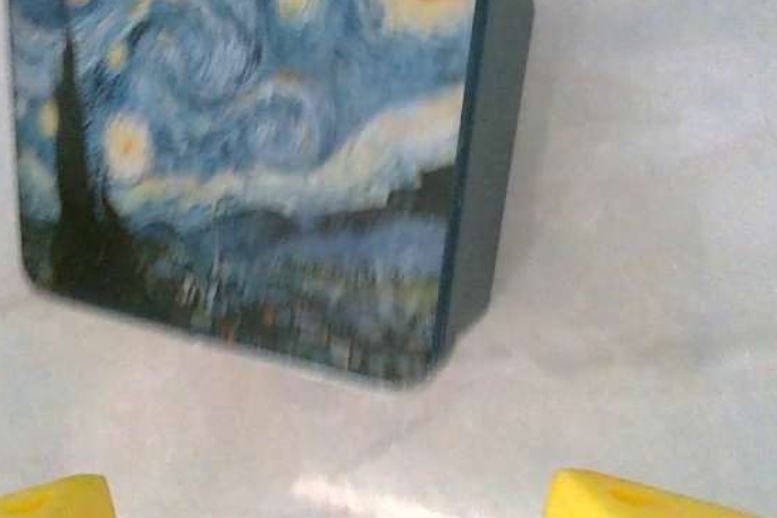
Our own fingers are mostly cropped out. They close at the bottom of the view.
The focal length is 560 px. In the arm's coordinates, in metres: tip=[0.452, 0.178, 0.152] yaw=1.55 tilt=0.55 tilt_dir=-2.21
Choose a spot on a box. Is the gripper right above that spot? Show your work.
Box: pixel (265, 134)
Going straight down, the gripper lands at: (484, 332)
Gap right in the image ≈ -0.047 m
Gap up in the image ≈ 0.069 m
Image right, in the arm's axes = (cos(yaw), sin(yaw)) = (cos(1.55), sin(1.55)) = (0.021, 1.000)
Image up, in the arm's axes = (-sin(yaw), cos(yaw)) = (-1.000, 0.021)
Move = gap right · image right + gap up · image up = -0.047 · (0.021, 1.000) + 0.069 · (-1.000, 0.021) = (-0.070, -0.046) m
New position = tip + move = (0.452, 0.178) + (-0.070, -0.046) = (0.382, 0.132) m
Distance to move = √((-0.070)² + (-0.046)²) = 0.084 m
Lined up (within 0.02 m)? 0.084 ≥ 0.02, so no
